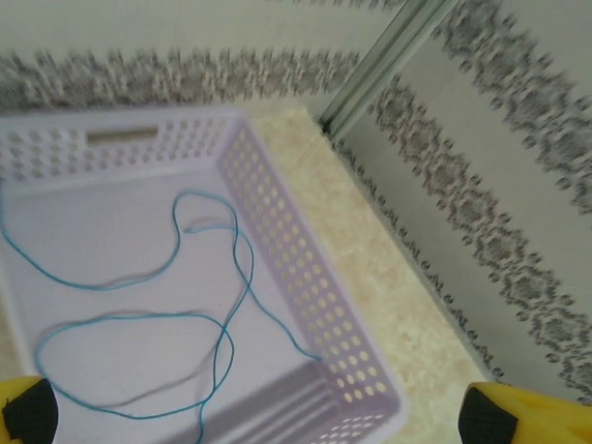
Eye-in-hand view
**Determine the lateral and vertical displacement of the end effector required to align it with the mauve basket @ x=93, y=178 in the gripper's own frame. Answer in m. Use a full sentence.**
It's 0.160 meters left and 0.038 meters down in the gripper's frame.

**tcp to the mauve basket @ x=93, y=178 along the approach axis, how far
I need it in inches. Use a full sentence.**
Along the gripper's pointing direction, the mauve basket @ x=93, y=178 lies ahead of the fingertips by 12.5 inches.

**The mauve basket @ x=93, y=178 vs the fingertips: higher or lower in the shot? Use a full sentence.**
In the shot, the mauve basket @ x=93, y=178 appears higher than the fingertips.

